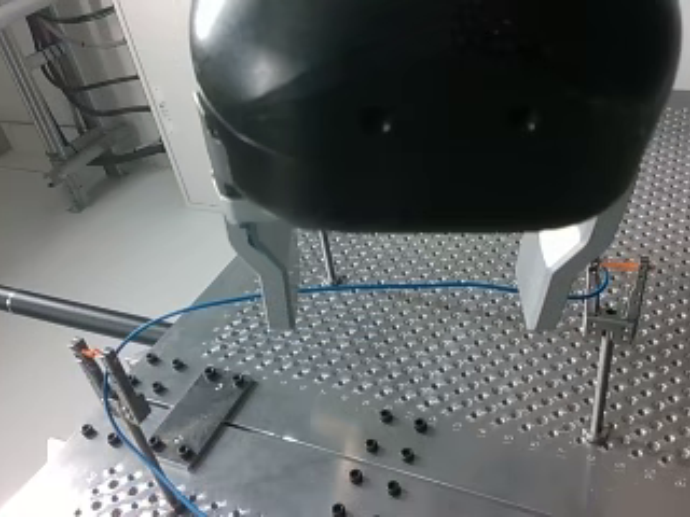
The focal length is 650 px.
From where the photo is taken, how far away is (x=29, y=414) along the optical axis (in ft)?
5.335

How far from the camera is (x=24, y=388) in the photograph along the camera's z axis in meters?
1.698

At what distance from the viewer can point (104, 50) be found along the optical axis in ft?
7.362

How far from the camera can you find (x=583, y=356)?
556 millimetres

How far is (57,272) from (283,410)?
1.756 m

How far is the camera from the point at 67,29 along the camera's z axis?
85.59 inches

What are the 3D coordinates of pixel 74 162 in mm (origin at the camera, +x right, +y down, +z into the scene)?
(-932, -330, 2298)

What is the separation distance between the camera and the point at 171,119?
205.4cm

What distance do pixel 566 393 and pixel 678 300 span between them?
158mm

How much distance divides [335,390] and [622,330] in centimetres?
24.9

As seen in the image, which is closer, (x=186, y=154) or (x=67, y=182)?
(x=186, y=154)

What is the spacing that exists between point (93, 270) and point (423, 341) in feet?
5.566

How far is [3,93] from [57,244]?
2.898 ft

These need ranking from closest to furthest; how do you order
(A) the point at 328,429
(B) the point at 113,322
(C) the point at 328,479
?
1. (C) the point at 328,479
2. (A) the point at 328,429
3. (B) the point at 113,322

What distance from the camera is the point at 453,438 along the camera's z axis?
507 mm

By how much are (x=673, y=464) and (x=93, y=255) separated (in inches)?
77.78

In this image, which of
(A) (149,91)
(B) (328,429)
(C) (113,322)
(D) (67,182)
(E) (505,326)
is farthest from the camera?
(D) (67,182)

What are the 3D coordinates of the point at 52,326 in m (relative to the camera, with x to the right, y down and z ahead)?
(-0.831, 0.194, 1.889)

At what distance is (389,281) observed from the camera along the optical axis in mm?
680

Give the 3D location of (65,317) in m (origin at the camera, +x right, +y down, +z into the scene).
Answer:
(-0.321, 0.069, 0.764)

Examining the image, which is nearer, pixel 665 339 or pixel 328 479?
pixel 328 479

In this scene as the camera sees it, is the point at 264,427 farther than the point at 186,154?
No

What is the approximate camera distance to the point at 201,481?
1.673 feet
